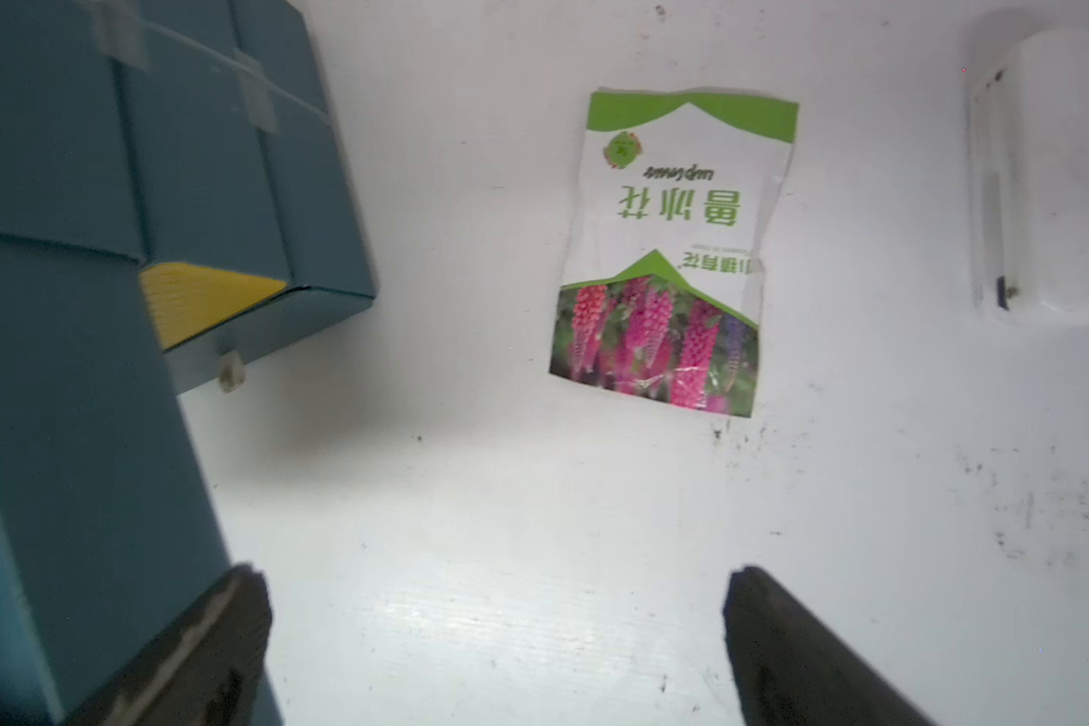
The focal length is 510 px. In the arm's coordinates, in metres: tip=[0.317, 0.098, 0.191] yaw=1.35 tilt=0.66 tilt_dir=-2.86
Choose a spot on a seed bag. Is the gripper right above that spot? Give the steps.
Seed bag: pixel (682, 172)
Spot straight below the gripper: (611, 445)
Offset right in the picture ≈ 0.038 m
Offset up in the picture ≈ 0.132 m
Picture right, in the arm's axes = (cos(yaw), sin(yaw)) = (cos(1.35), sin(1.35)) = (0.219, 0.976)
Picture up, in the arm's axes = (-sin(yaw), cos(yaw)) = (-0.976, 0.219)
Move = offset right × picture right + offset up × picture up = 0.038 × (0.219, 0.976) + 0.132 × (-0.976, 0.219) = (-0.121, 0.066) m
Target = tip + move = (0.317, 0.098) + (-0.121, 0.066) = (0.196, 0.164) m
Length of the move = √((-0.121)² + 0.066²) = 0.138 m
Lined up (within 0.02 m)? 0.138 ≥ 0.02, so no
